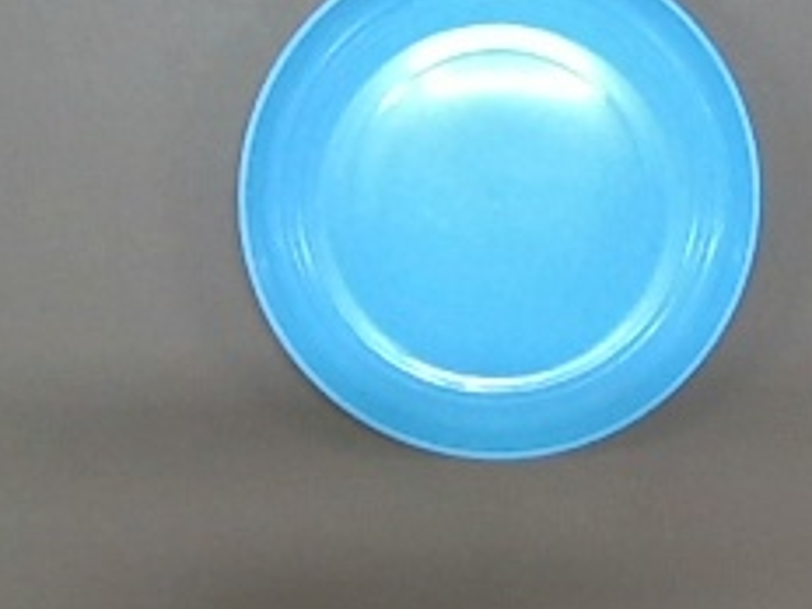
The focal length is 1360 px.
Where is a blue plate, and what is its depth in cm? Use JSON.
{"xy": [502, 145], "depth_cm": 53.0}
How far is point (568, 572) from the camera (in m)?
0.57
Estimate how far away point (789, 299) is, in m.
0.55
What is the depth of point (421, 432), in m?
0.54
